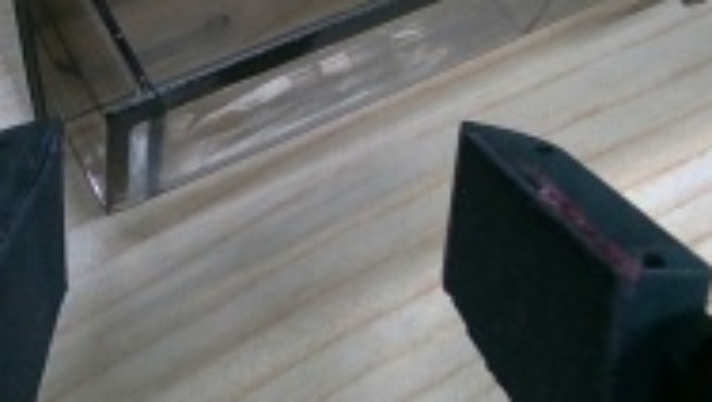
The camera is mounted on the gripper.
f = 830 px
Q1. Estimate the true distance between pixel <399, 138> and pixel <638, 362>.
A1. From pixel <399, 138> to pixel <638, 362> it is 13.4 centimeters.

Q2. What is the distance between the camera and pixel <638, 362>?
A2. Pixel <638, 362> is at a depth of 8.0 centimeters.

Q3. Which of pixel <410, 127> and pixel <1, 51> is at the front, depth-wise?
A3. Out of pixel <410, 127> and pixel <1, 51>, closest to the camera is pixel <1, 51>.

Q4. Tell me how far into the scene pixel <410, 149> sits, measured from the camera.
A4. The camera is separated from pixel <410, 149> by 20.9 centimeters.

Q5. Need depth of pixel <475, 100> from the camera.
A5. From the lens, pixel <475, 100> is about 21.4 centimeters away.

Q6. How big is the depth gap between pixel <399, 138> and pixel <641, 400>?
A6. From the camera, pixel <399, 138> is more distant than pixel <641, 400> by 12.8 centimeters.

